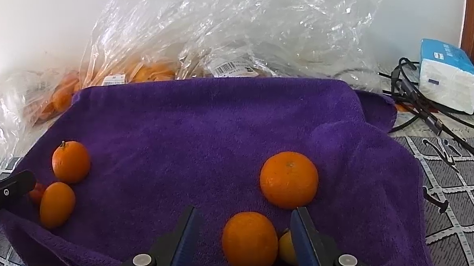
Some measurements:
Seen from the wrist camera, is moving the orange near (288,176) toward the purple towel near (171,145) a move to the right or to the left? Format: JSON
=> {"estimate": "left"}
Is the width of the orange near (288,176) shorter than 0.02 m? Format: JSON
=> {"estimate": false}
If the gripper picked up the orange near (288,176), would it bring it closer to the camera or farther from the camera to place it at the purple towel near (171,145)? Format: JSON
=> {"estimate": "farther"}
